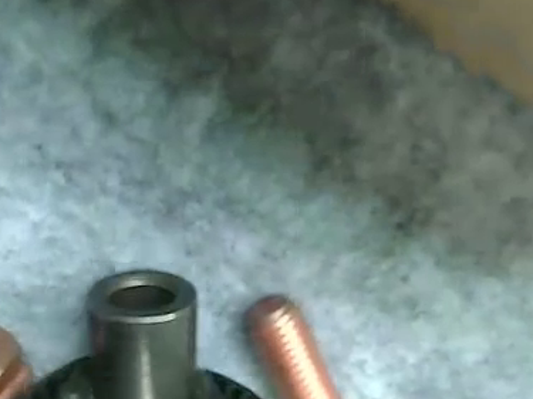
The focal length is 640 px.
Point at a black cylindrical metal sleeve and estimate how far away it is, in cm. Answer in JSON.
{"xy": [158, 361], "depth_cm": 10.0}
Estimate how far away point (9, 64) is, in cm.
9.6
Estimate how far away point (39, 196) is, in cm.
10.4
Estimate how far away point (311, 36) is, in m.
0.09
